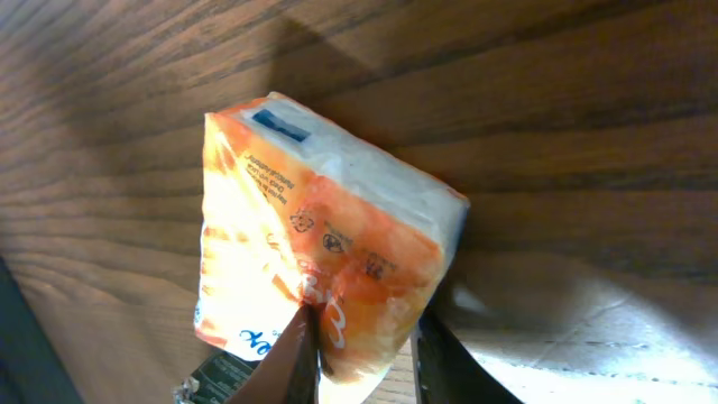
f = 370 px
In the depth comparison of pixel (134, 317) and pixel (288, 337), the closer one is pixel (288, 337).
Measured from the camera, pixel (77, 331) sits behind pixel (427, 53) by 17.3 cm.
distance from pixel (288, 337) to pixel (77, 331) is roughly 25.0 cm
The straight-line distance between pixel (134, 317) and pixel (484, 90) is 20.2 cm.
When pixel (484, 90) and pixel (165, 139) are compared by distance to the camera, the closer is pixel (484, 90).
